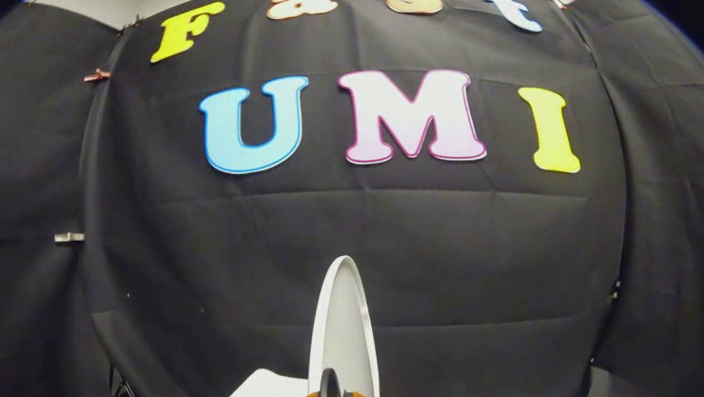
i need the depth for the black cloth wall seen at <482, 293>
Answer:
It's roughly 68.3 centimetres from the lens.
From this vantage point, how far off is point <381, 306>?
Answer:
It's about 69.3 centimetres away.
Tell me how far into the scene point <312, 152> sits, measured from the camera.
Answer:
Close to 77.2 centimetres.
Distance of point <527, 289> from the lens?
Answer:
Depth: 67.9 centimetres.
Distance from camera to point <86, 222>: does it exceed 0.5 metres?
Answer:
Yep.
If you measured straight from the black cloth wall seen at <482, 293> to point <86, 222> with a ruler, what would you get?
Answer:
They're about 123.2 centimetres apart.
